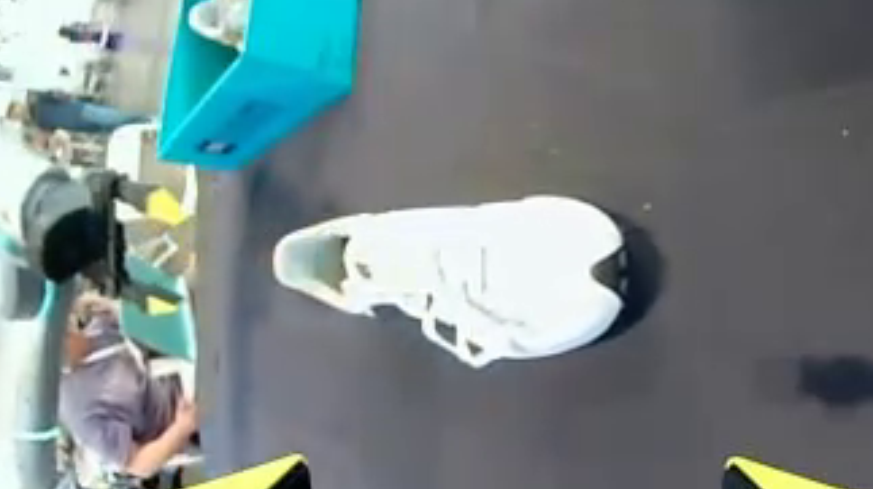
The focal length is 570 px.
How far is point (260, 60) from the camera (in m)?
0.507
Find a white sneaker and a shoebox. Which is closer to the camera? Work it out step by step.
White sneaker: at (509, 279), depth: about 34.1 cm
Shoebox: at (231, 98), depth: about 57.2 cm
Compare the depths: 34.1 < 57.2
Answer: white sneaker
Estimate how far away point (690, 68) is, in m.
0.337
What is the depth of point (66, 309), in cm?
55.6
